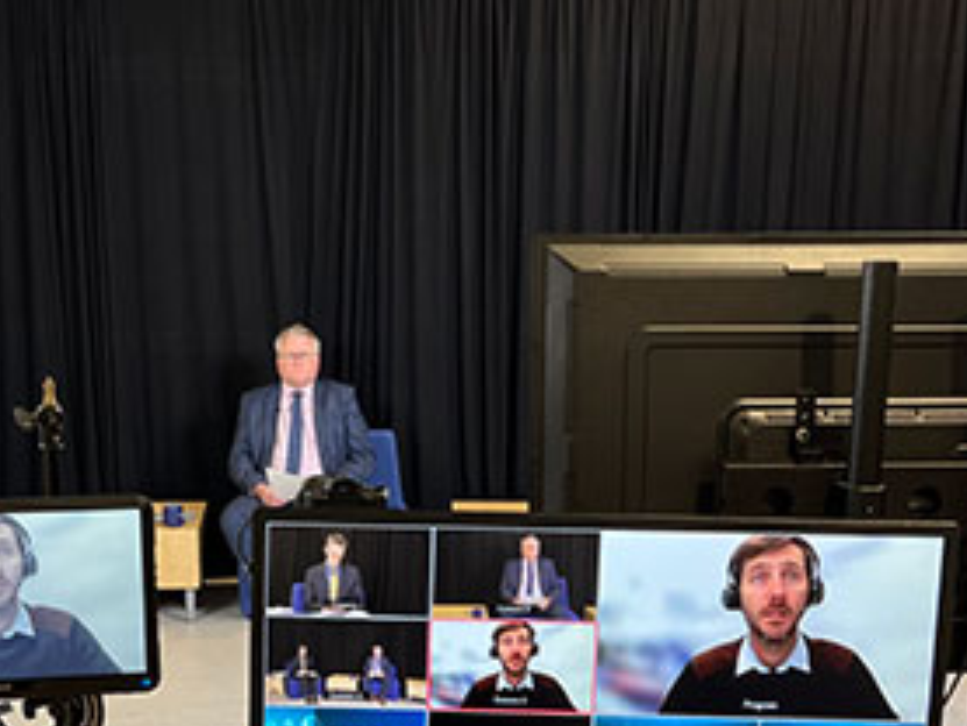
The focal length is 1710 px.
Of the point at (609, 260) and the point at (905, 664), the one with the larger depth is the point at (609, 260).
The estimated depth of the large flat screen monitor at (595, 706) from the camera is 1.35 meters.
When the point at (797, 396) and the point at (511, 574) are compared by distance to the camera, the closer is the point at (511, 574).
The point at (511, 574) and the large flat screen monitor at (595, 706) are 0.12 meters apart.
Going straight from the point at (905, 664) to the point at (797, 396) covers 0.31 meters.
